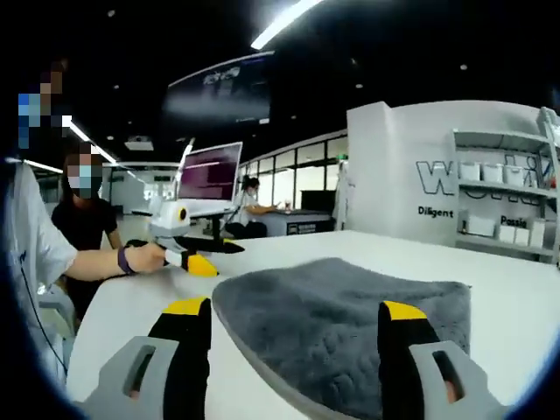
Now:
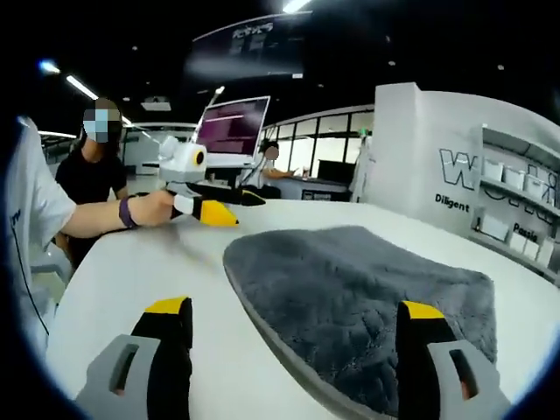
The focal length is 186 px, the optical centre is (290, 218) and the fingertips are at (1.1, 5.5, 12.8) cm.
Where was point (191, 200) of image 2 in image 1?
[179, 255]
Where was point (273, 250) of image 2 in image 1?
[252, 289]
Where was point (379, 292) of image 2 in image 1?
[343, 317]
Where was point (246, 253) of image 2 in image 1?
[229, 293]
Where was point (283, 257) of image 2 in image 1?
[260, 295]
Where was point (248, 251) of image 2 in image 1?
[232, 292]
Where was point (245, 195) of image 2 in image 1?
[226, 244]
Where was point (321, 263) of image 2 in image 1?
[292, 297]
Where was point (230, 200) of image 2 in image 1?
[213, 249]
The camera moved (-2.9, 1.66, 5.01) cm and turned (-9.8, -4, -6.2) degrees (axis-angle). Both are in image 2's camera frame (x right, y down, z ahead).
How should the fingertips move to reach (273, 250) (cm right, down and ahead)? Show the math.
Match in image 1: (252, 289)
Lens distortion: too large to triangulate
Depth by eye ≈ 25.8 cm
Right of the camera = (x - centre x) · depth / focal length = (273 - 290) · 25.8 / 186 = -2.4 cm
Down from the camera = (y - centre y) · depth / focal length = (250 - 218) · 25.8 / 186 = 4.4 cm
From the fingertips = (right, down, depth) - fingertips = (-2.4, 4.4, 25.8) - (1.1, 5.5, 12.8) = (-3.5, -1.1, 13.0) cm
Would closing now pinch that exact spot? no
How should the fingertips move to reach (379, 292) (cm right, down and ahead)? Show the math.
Match in image 1: (343, 317)
Lens distortion: too large to triangulate
Depth by eye ≈ 18.7 cm
Right of the camera ≈ 10.4 cm
Down from the camera ≈ 8.7 cm
From the fingertips = (right, down, depth) - fingertips = (10.4, 8.7, 18.7) - (1.1, 5.5, 12.8) = (9.3, 3.2, 5.9) cm
Would closing now pinch that exact spot? no
